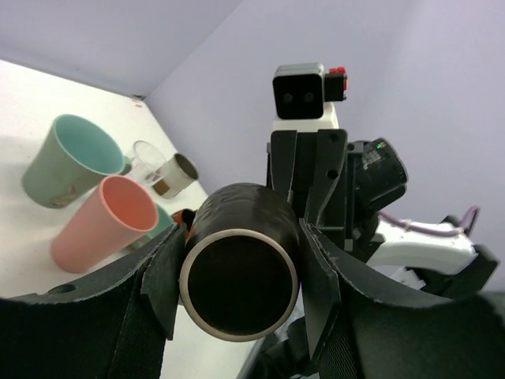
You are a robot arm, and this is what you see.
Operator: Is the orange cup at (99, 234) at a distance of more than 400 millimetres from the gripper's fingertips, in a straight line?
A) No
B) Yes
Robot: A)
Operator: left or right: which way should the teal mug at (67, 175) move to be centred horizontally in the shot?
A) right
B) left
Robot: A)
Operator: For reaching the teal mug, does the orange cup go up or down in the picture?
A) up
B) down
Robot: A)
